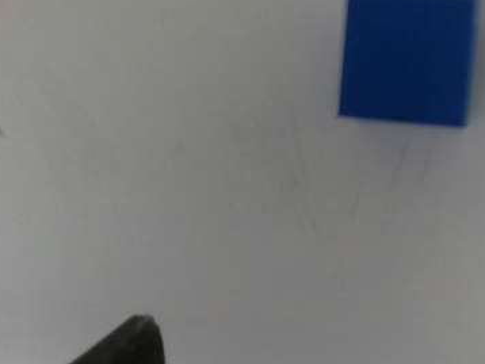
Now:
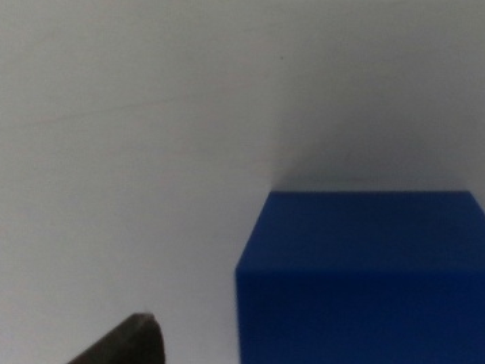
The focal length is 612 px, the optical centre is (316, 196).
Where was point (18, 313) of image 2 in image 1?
[214, 106]
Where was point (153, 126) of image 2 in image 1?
out of view
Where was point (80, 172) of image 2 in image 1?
[266, 21]
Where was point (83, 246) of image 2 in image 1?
[259, 67]
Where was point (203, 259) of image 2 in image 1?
[326, 78]
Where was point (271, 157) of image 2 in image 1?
hidden
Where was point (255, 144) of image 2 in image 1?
hidden
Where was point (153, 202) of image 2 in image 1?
[303, 41]
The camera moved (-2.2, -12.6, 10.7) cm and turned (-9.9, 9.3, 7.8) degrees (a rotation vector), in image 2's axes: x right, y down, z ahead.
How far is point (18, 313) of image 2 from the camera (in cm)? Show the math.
Same point in image 1: (214, 106)
Lens distortion: small
Corrected for the turn = (214, 106) rotated by (9.9, -9.3, -7.8) degrees = (82, 11)
Parallax in y = 11 - 313 = -302 px
Pixels from centre = 11 - 196 = -185 px
Depth = (focal length * move down - pixels from centre * move ahead) / parallax = (612 * (-12.6) - (-185) * 10.7) / (-302) = (-7711.2 - (-1979.5)) / (-302) = -5731.7 / (-302) = 19.0 cm
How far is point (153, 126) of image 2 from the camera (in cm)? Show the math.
Same point in image 1: out of view, so can't triangulate
Depth by eye: about 17.1 cm
